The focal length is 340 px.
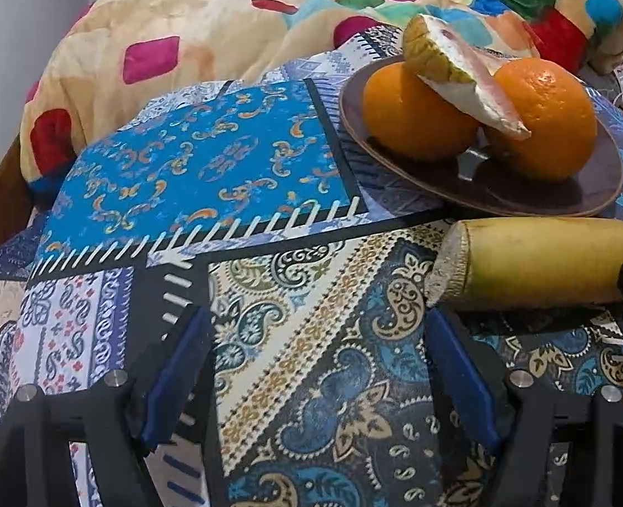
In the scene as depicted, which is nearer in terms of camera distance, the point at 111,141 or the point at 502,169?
the point at 502,169

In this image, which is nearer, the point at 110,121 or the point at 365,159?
the point at 365,159

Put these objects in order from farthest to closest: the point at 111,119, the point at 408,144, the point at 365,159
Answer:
the point at 111,119 > the point at 365,159 > the point at 408,144

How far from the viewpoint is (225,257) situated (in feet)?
0.503

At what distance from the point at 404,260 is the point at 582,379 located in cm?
9.7

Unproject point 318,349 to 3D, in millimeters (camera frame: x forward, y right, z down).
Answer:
(125, 3, 36)

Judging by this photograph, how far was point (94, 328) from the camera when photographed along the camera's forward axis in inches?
5.23

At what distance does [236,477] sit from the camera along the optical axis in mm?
96

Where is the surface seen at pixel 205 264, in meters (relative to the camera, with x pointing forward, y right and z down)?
(0.152, -0.049, 0.005)

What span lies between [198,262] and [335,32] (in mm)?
364

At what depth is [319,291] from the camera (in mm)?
140

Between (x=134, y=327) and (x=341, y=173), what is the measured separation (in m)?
0.131

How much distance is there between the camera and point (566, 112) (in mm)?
111

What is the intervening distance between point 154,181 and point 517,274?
0.644 ft

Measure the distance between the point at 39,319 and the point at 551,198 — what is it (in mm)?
276

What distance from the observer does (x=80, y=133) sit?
42.5 cm

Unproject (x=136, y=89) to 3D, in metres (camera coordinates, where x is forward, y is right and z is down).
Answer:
(0.392, -0.247, -0.222)

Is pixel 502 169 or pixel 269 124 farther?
pixel 269 124

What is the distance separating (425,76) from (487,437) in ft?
0.398

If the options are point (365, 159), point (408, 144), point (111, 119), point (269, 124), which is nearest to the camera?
point (408, 144)

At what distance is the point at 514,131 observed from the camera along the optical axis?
101mm

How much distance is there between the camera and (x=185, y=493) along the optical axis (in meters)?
0.091

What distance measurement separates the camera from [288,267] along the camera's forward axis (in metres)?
0.148
